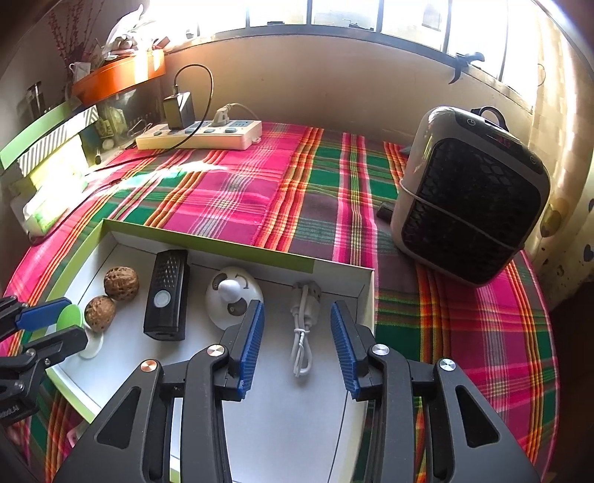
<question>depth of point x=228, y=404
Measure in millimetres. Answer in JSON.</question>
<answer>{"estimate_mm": 109}</answer>
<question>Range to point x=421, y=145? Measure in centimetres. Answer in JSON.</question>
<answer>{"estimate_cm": 13.2}</answer>
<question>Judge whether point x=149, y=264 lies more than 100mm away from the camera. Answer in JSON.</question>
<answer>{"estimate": true}</answer>
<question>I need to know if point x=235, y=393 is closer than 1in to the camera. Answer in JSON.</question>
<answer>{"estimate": false}</answer>
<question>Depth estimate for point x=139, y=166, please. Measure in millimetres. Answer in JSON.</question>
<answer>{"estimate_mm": 299}</answer>
